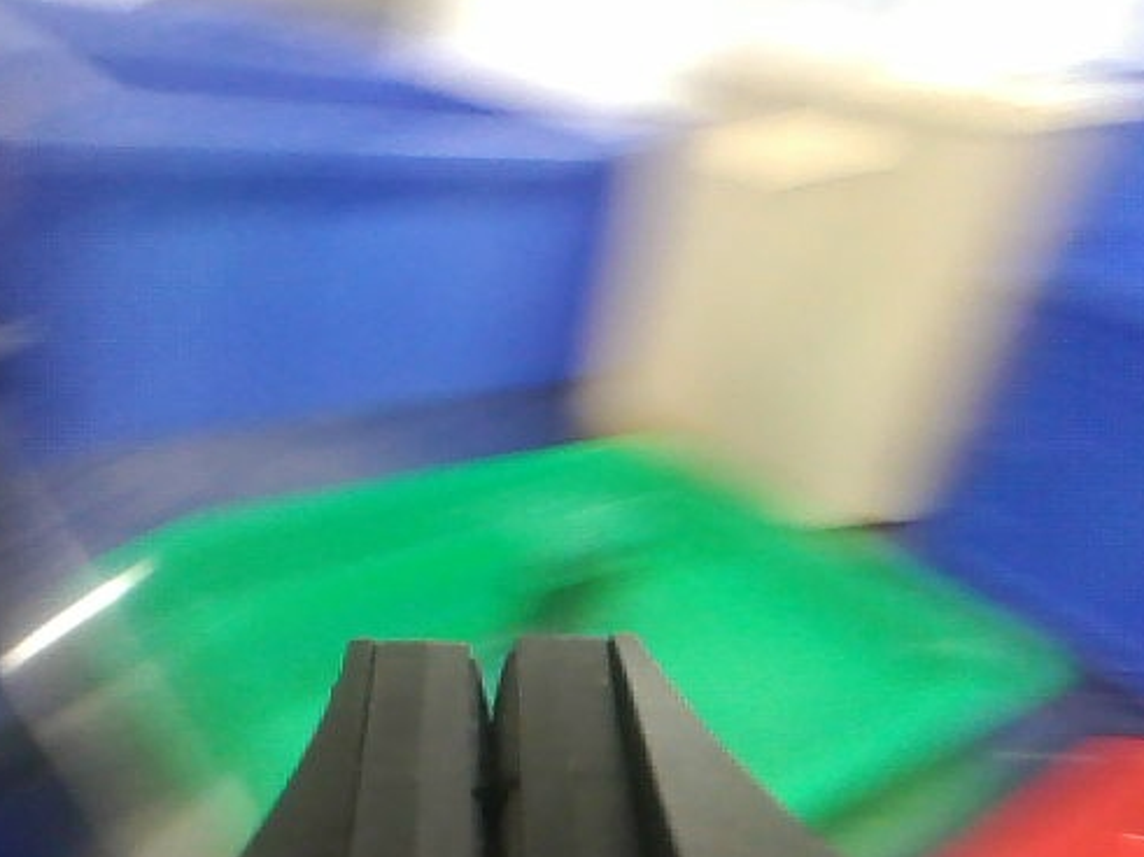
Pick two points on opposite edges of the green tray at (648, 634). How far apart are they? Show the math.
Real size ~ 43.6 cm
Opposite edges: (87, 627), (1040, 640)
Size in pixels = sqrt((1040 - 87)**2 + (640 - 627)**2) = 953 px
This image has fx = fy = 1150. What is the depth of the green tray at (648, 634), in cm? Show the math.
Distance from the camera = focal length * real size / size in pixels = 1150 * 43.6 / 953 = 52.6 cm
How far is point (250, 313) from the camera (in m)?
0.634
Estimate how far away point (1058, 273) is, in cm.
54.5
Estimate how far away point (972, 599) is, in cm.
58.9
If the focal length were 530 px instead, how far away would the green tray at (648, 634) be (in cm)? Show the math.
Distance from the camera = focal length * real size / size in pixels = 530 * 43.6 / 953 = 24.2 cm
